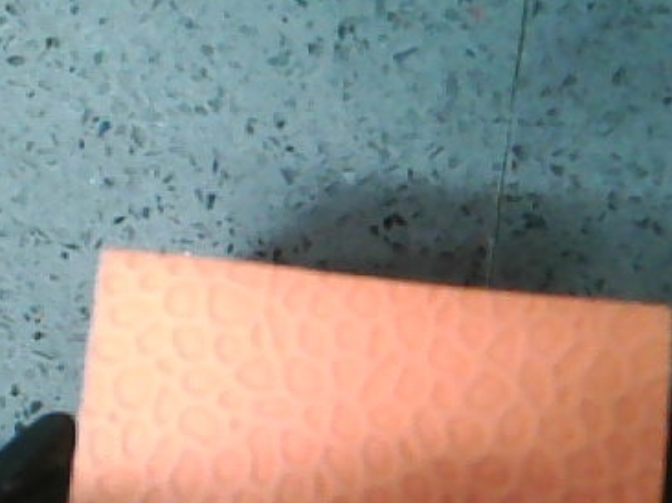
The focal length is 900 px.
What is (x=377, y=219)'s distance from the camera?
0.157 m

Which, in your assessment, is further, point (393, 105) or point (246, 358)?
point (393, 105)

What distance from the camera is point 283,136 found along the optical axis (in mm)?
159

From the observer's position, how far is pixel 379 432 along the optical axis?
92 mm

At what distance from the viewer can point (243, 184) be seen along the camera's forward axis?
0.158 m

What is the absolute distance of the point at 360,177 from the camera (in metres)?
0.158

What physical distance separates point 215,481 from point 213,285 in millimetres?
20

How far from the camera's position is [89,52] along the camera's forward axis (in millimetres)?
162

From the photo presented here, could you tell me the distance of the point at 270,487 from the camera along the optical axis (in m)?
0.092

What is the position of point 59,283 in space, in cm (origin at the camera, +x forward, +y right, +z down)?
(15.8, -4.8, 0.6)

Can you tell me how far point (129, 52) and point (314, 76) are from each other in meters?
0.034

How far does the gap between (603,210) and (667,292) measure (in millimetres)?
18

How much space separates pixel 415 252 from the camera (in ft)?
0.513

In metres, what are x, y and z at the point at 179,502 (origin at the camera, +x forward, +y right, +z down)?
(0.092, -0.016, 0.025)

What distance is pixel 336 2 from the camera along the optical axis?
16.1 centimetres

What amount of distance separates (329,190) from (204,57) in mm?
33

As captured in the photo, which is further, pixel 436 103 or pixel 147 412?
pixel 436 103

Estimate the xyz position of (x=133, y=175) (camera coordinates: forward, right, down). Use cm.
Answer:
(15.9, -3.6, -1.3)

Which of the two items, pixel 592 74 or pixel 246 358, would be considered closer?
pixel 246 358

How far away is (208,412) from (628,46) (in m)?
0.106

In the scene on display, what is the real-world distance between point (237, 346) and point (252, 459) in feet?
0.038
